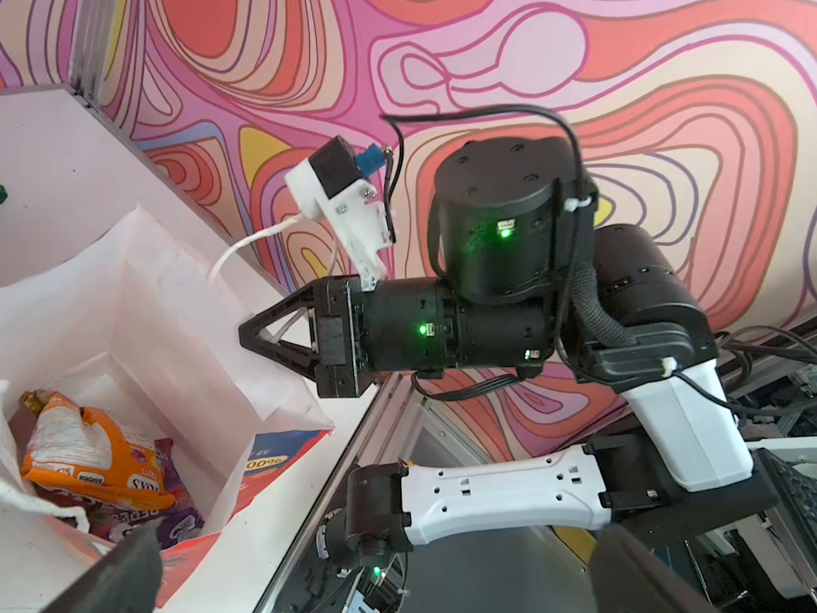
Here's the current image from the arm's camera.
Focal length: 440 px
**With the camera's rightward direction counted as positive, is the sideways correction the gripper needs to line up with the orange pouch at <92, 452> positive or negative?**
negative

**Hit the orange pouch at <92, 452> from its right side, as seen in the image: would it move toward the picture's middle?**
no

**If the right side of the image is trimmed away right up to the gripper, is the purple pouch at <176, 523> removed?**
no

**If I push the purple pouch at <176, 523> from its left side, will it move away from the centre or toward the centre of the photo?**
toward the centre

